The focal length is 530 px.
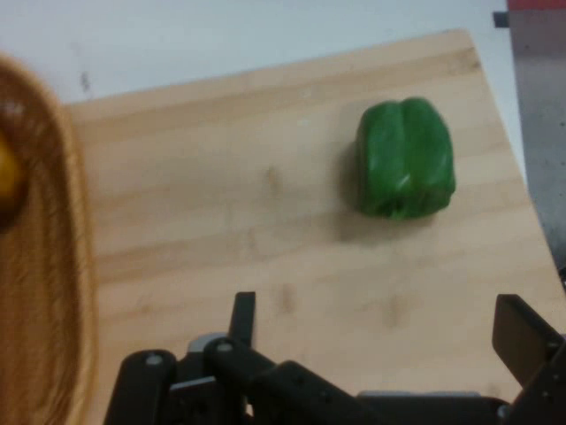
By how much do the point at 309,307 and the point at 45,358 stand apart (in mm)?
189

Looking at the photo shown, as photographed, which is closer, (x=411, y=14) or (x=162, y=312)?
(x=162, y=312)

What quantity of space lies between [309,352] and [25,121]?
27.8 centimetres

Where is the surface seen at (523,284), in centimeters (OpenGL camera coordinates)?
(17.3, -5.2, -38.9)

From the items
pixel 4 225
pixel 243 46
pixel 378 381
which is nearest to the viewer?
pixel 378 381

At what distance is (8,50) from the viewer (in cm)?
47.5

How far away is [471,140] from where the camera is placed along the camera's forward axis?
427 mm

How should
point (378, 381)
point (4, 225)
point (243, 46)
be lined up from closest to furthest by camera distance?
point (378, 381) < point (4, 225) < point (243, 46)

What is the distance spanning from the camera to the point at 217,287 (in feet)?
1.301

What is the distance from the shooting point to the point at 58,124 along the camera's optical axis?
357 millimetres

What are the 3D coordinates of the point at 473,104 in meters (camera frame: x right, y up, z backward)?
(0.154, 0.087, -0.437)

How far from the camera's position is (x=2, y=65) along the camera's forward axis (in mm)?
383

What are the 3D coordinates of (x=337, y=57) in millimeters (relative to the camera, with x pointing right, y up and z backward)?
(46, 132, -457)

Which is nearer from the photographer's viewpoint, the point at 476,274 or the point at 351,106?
the point at 476,274

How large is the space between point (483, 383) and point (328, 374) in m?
0.105

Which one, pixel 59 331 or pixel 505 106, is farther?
pixel 505 106

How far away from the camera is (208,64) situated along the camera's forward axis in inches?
18.19

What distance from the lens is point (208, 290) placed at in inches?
15.59

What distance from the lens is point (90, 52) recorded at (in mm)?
470

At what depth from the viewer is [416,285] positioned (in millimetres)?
391

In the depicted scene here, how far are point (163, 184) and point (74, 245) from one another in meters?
0.107

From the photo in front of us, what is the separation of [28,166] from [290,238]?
0.215 m

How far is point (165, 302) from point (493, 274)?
241 mm
